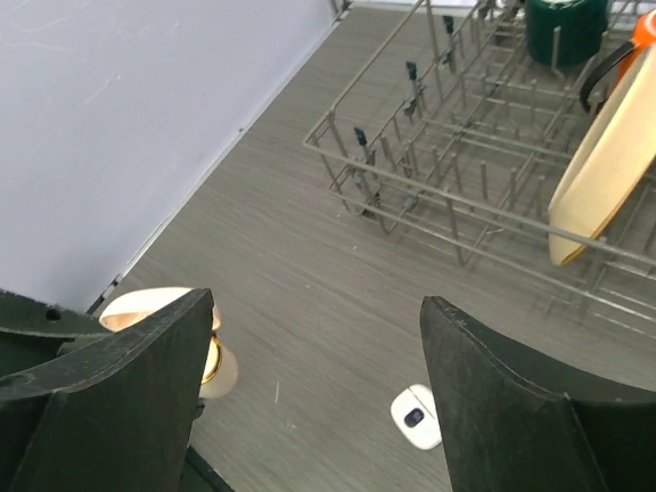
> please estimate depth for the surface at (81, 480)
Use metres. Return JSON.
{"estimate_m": 0.070}
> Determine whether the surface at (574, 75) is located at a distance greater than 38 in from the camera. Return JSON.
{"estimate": false}
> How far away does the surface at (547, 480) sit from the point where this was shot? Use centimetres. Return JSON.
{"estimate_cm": 6.7}
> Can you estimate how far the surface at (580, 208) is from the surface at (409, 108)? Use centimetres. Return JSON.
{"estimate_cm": 26.6}
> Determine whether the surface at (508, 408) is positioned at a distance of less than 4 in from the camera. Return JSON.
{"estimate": true}
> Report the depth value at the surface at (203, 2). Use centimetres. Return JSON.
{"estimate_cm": 65.7}
